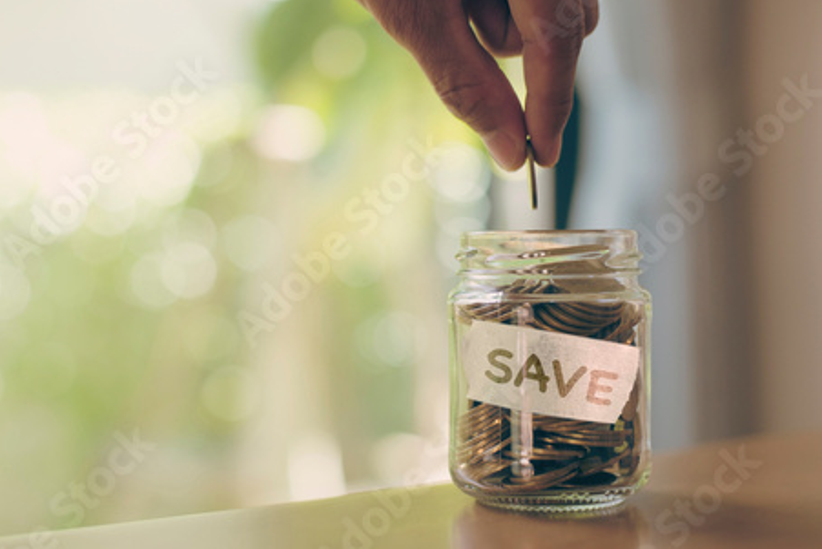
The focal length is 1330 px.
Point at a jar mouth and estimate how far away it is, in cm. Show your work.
Position in the image: (551, 252)
Endpoints: (460, 252), (640, 254)
Size in pixels = sqrt((640 - 460)^2 + (254 - 252)^2) = 180 px
Physical size ≈ 6.2 cm
Depth = focal length * physical size / size in pixels = 1330 * 6.2 / 180 = 45.8 cm
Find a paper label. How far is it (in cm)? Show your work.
Position in the image: (547, 371)
Endpoints: (460, 354), (633, 385)
Size in pixels = sqrt((633 - 460)^2 + (385 - 354)^2) = 176 px
Physical size ≈ 5.8 cm
Depth = focal length * physical size / size in pixels = 1330 * 5.8 / 176 = 43.8 cm
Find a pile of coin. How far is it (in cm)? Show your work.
Position in the image: (549, 436)
Endpoints: (536, 489), (565, 289)
Size in pixels = sqrt((565 - 536)^2 + (489 - 289)^2) = 202 px
Physical size ≈ 6.8 cm
Depth = focal length * physical size / size in pixels = 1330 * 6.8 / 202 = 44.8 cm
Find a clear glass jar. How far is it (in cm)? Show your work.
Position in the image: (551, 369)
Endpoints: (547, 234), (551, 511)
Size in pixels = sqrt((551 - 547)^2 + (511 - 234)^2) = 277 px
Physical size ≈ 9.3 cm
Depth = focal length * physical size / size in pixels = 1330 * 9.3 / 277 = 44.7 cm
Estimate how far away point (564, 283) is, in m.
0.454
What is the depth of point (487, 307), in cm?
45.4
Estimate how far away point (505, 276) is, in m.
0.459
